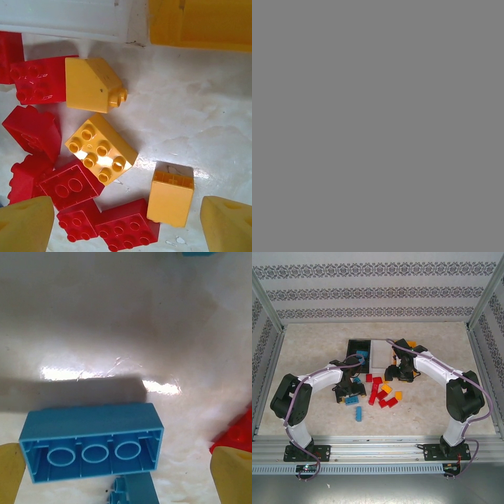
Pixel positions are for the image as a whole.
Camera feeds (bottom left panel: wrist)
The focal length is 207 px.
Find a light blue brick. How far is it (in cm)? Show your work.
Position in the image: (91, 441)
Opposite edges: (21, 448), (163, 434)
Size in pixels = √((163 - 21)² + (448 - 434)²) = 143 px
Real size ≈ 6.4 cm
Distance = focal length · real size / size in pixels = 207 · 6.4 / 143 = 9.3 cm
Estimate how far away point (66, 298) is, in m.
0.083
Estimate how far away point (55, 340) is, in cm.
9.1
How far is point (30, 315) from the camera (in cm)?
8.4
